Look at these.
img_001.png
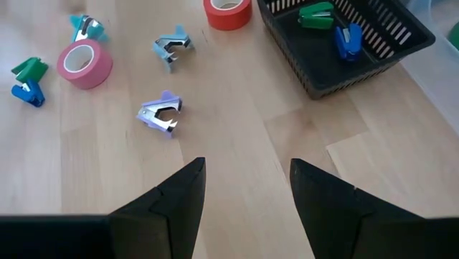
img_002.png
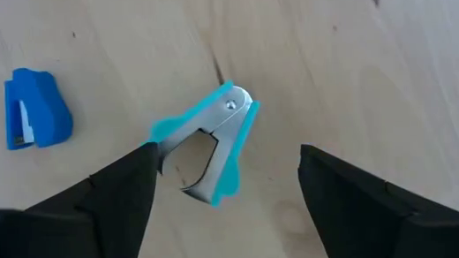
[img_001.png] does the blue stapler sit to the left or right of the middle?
Right.
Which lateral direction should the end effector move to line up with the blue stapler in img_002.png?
Left.
